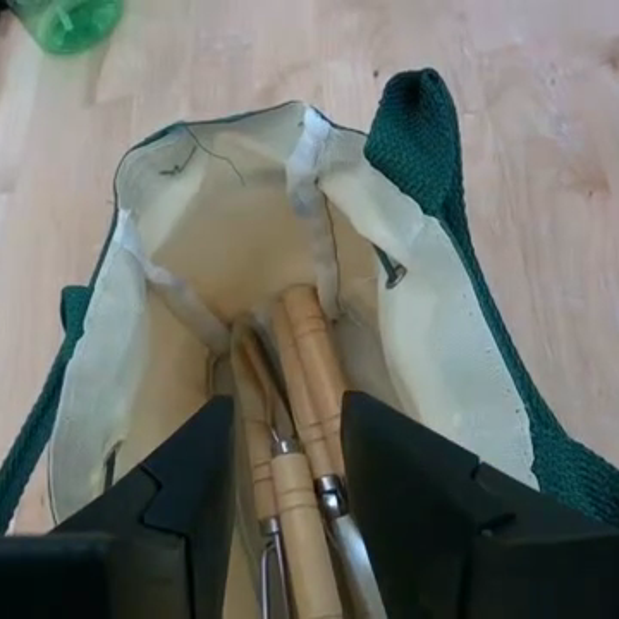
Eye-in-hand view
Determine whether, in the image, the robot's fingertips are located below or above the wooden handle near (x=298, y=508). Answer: above
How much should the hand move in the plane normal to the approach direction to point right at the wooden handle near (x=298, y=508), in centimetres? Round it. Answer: right: 2, then down: 11
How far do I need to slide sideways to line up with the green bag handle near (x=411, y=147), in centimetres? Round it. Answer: right: 4
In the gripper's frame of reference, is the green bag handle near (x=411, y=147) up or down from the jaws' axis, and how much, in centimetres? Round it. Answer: up: 5
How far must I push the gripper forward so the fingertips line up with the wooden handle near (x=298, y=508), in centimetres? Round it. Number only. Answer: 10
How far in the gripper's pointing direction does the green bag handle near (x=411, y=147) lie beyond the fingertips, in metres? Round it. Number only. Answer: 0.07
